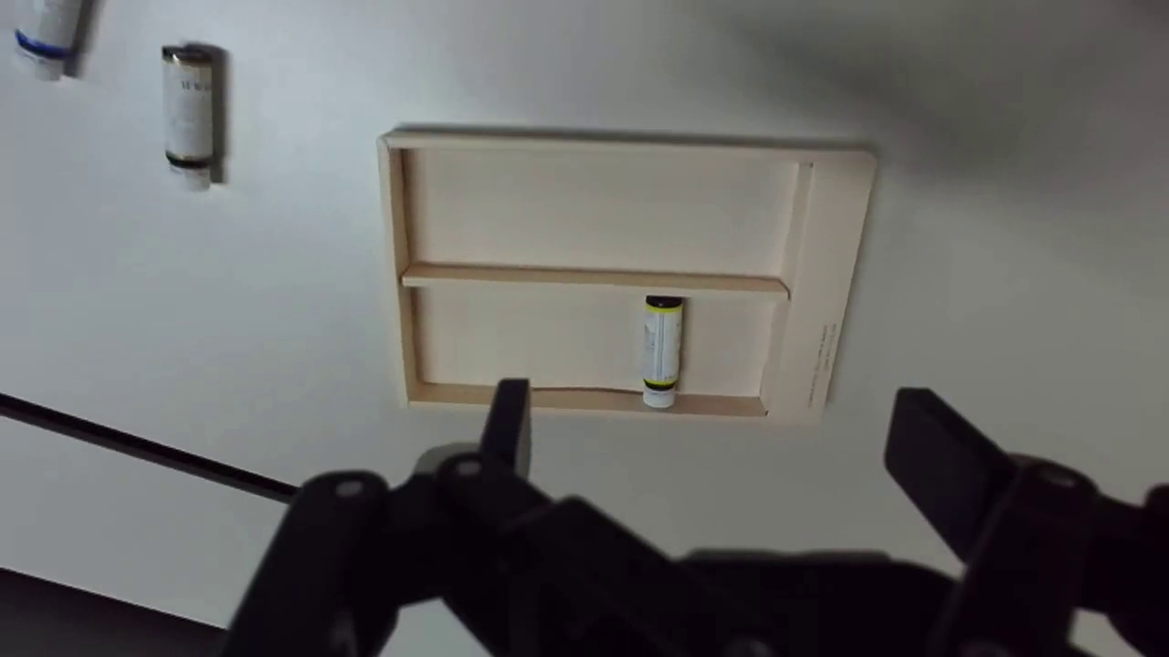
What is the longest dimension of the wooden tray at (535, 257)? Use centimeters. About 28.3 cm, I think.
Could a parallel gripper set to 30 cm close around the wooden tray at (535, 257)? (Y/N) Y
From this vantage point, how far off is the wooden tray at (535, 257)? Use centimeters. I'd estimate 43.0 cm.
